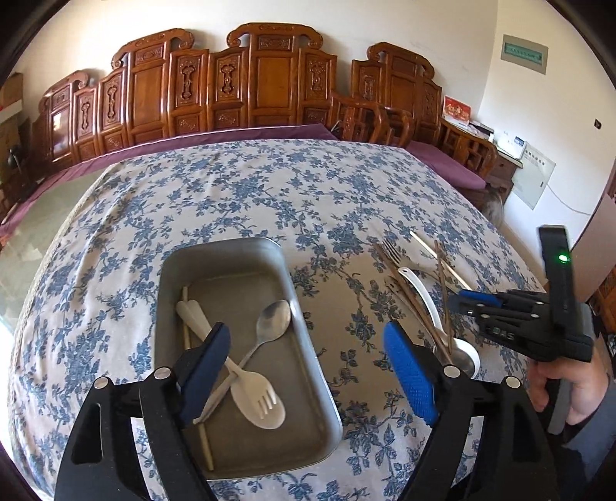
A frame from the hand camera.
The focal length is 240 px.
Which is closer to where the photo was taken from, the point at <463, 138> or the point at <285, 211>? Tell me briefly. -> The point at <285, 211> sits closer.
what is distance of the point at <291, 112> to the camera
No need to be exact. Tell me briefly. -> 43 inches from the camera.
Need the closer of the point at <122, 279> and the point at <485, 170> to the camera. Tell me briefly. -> The point at <122, 279>, it seems.
